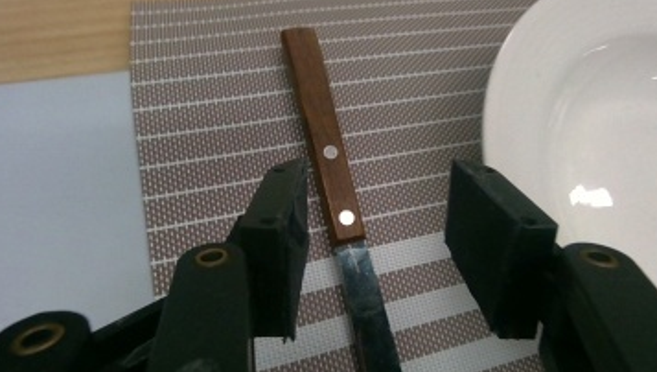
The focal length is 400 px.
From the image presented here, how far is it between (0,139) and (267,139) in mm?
105

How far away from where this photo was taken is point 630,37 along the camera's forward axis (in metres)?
0.186

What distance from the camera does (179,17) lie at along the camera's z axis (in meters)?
0.198

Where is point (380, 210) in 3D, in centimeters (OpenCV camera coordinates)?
(2.2, 1.1, 17.1)

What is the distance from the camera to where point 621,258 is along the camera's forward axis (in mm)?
69

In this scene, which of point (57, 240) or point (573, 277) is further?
point (57, 240)

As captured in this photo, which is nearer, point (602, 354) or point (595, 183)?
point (602, 354)

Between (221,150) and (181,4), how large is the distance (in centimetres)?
8.8

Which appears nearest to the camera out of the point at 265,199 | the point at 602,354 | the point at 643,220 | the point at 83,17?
the point at 602,354

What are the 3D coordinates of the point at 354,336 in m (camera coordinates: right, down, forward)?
(0.010, 0.058, 0.153)

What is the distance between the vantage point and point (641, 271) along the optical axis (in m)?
0.065

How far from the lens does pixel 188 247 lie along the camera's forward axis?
0.157 meters

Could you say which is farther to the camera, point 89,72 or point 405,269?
point 89,72

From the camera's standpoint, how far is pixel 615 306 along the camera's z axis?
0.059 m

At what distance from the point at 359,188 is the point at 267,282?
3.94 inches

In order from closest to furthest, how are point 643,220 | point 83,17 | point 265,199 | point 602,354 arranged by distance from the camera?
1. point 602,354
2. point 265,199
3. point 643,220
4. point 83,17

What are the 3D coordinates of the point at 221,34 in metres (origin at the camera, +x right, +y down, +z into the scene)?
(-0.051, -0.073, 0.194)

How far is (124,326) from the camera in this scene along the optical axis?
66 mm

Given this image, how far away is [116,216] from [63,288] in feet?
0.101

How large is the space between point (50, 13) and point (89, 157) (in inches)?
3.59

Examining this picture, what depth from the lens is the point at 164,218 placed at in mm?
159

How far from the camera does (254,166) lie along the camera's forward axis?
170mm

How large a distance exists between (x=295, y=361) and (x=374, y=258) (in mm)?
50
